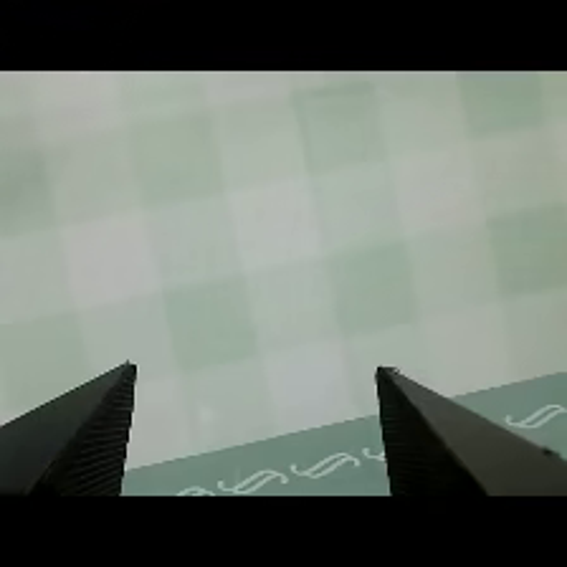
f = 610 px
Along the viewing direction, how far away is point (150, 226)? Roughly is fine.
approx. 0.28 meters
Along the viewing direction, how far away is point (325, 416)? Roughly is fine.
approx. 0.29 meters
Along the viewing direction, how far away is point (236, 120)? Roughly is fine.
approx. 0.28 meters
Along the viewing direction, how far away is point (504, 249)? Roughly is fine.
approx. 0.29 meters
